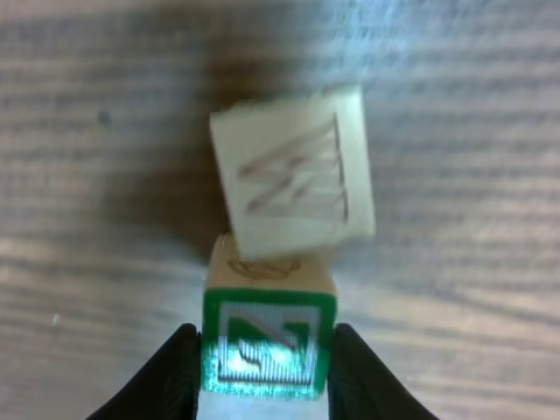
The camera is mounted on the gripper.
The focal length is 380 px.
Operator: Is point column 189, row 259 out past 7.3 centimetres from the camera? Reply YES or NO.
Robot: YES
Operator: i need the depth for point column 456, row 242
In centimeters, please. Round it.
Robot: approx. 11 centimetres
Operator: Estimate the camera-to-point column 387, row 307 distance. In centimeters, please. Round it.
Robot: approx. 12 centimetres
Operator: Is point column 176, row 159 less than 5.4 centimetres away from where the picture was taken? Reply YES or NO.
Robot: NO
